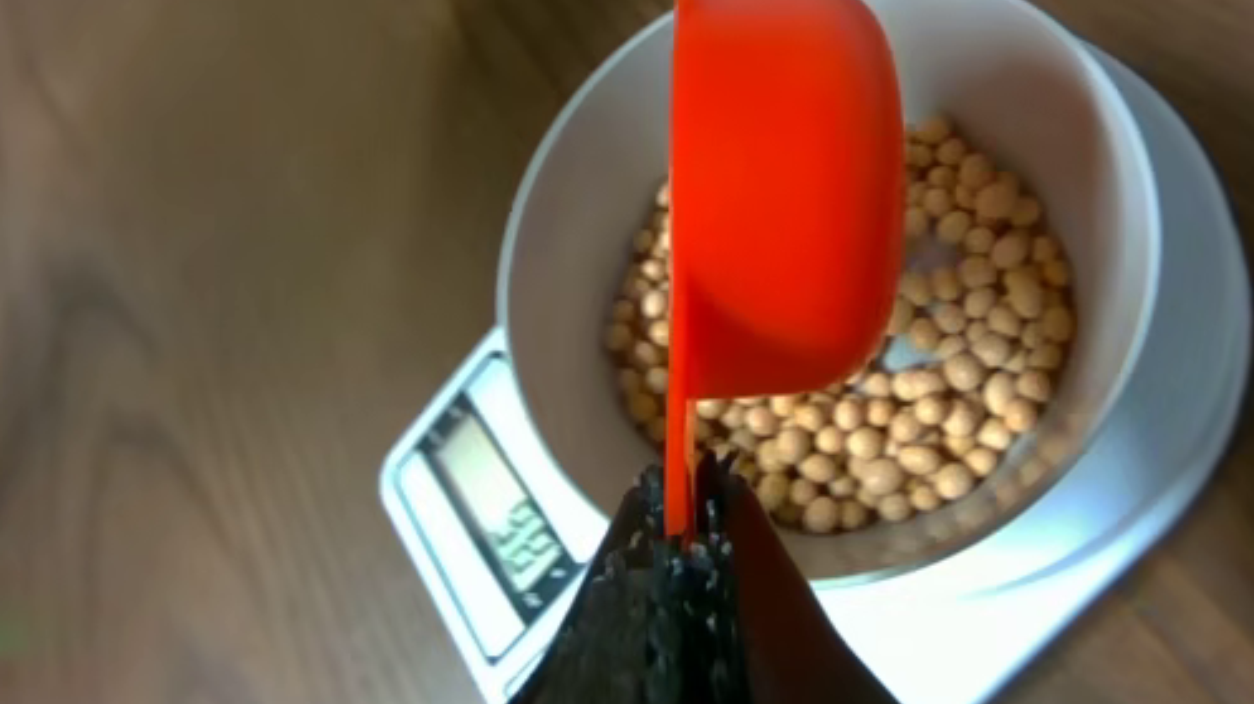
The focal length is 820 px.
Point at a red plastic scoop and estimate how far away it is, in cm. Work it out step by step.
Location: (783, 119)
Endpoints: (671, 254), (898, 256)
Apparent size = √((898 − 671)² + (256 − 254)²) = 227 px
Actual size ≈ 3.0 cm
Distance = focal length × actual size / apparent size = 820 × 3.0 / 227 = 10.8 cm
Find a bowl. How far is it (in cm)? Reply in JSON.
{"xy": [995, 69], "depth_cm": 15.4}
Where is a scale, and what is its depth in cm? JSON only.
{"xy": [498, 523], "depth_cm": 22.6}
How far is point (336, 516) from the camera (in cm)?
27.2
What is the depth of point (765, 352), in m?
0.102
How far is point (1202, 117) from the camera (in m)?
0.205
